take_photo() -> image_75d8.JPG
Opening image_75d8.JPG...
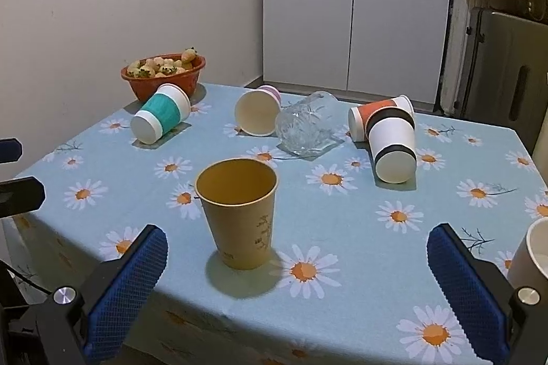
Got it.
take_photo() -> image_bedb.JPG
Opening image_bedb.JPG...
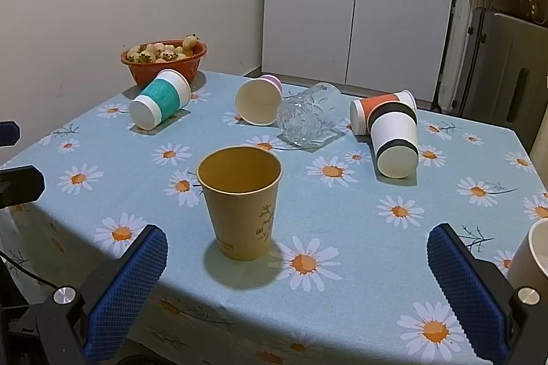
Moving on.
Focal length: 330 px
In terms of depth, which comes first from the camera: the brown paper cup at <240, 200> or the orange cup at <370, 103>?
the brown paper cup
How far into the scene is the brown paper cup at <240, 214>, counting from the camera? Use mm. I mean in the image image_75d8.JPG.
242 mm
